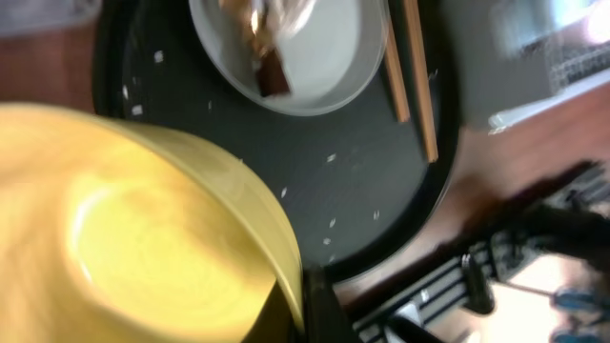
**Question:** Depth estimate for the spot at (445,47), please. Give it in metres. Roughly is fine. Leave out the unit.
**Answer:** 0.36

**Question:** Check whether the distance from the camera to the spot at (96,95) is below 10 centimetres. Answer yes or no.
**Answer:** no

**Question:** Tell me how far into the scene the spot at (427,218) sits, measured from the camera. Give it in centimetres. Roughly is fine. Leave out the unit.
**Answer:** 35

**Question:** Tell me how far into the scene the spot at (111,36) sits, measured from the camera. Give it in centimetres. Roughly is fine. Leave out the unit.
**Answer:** 23

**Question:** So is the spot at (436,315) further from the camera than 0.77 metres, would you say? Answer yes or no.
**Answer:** no

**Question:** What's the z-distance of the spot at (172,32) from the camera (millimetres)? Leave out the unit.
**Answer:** 254

